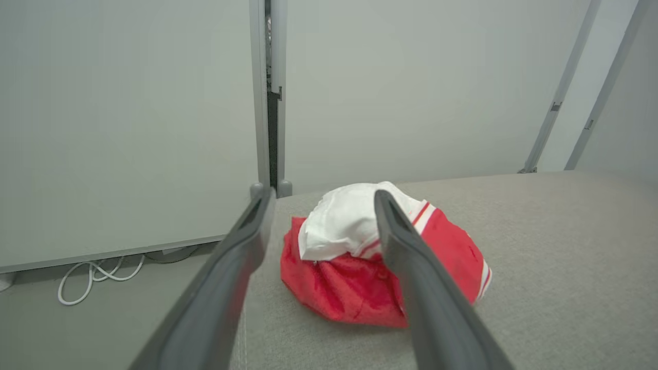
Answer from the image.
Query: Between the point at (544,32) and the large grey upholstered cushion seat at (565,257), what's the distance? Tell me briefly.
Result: About 0.864 metres.
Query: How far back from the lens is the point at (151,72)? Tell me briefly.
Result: Approximately 0.518 metres.
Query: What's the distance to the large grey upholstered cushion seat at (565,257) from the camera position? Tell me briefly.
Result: Estimated at 0.300 metres.
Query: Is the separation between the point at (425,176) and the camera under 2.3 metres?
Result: Yes
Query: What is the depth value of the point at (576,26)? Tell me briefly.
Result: Depth: 0.811 metres.
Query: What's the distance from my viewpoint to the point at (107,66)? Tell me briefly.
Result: It's 0.488 metres away.
